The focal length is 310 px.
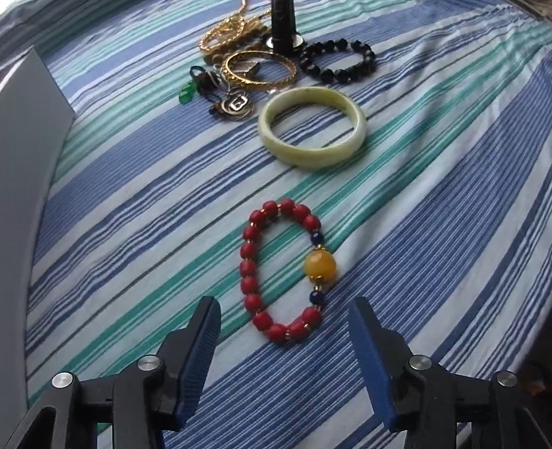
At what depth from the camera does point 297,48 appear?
0.854ft

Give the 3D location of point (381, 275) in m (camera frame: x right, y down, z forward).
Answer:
(0.058, 0.028, 0.158)

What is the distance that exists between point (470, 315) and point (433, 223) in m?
0.061

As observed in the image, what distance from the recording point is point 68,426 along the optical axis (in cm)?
4.8

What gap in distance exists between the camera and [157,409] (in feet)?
0.205

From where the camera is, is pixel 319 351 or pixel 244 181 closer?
pixel 319 351

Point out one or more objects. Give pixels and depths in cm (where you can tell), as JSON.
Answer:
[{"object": "black bead bracelet", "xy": [338, 59]}, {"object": "black watch", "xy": [283, 19], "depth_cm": 23.1}, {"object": "red bead bracelet", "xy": [283, 272]}, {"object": "pale jade bangle", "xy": [313, 128]}, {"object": "gold bangle", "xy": [259, 69]}]

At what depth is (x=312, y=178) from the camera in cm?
19.3

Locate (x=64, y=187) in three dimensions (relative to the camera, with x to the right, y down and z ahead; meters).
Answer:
(-0.182, -0.032, 0.215)

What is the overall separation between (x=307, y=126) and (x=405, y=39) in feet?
0.638

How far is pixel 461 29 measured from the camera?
0.968 feet

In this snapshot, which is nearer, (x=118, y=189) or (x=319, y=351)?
(x=319, y=351)

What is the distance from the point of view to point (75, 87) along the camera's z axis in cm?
29.7

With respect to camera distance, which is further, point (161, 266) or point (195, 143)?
point (195, 143)

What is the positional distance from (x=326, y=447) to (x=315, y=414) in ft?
0.061

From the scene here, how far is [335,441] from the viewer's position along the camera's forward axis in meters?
0.118

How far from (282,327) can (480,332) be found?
11.1cm

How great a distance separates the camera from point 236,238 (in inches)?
6.95
